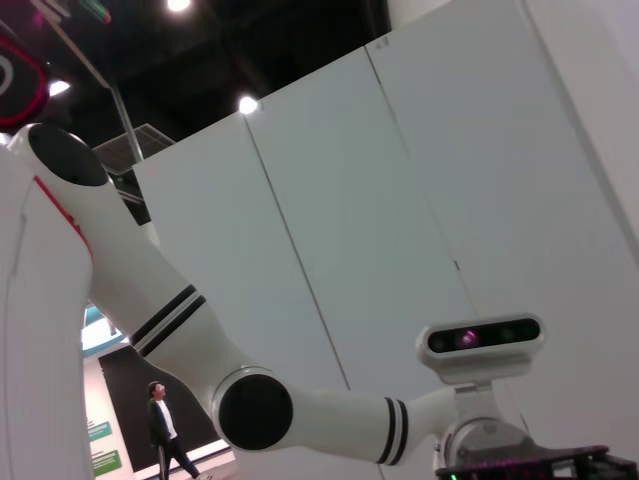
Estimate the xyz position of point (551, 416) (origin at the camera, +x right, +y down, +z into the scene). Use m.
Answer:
(0.492, 0.381, 1.332)

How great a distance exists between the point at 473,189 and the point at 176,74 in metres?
3.487

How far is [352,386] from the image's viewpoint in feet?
4.681

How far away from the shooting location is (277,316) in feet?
4.852

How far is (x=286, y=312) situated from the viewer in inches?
58.11

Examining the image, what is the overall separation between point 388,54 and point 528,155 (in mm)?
415

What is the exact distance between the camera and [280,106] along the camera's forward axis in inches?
60.17

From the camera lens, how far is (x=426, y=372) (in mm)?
1397

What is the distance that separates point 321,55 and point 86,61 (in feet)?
5.765

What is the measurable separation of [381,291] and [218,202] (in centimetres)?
47.4

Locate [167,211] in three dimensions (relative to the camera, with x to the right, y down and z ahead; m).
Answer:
(-0.412, -0.079, 1.568)

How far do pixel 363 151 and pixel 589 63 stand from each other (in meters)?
0.539

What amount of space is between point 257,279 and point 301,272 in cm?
11.3

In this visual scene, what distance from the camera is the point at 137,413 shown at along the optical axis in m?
5.311

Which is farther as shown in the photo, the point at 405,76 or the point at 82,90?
the point at 82,90

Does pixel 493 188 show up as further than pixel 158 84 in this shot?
No

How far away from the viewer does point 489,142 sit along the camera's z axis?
1.406 metres

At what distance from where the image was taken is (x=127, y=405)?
17.525 ft

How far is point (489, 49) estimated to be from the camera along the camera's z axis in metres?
1.418

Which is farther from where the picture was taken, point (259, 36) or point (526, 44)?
point (259, 36)

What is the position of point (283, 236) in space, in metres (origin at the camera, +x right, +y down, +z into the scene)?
(-0.108, -0.014, 1.495)
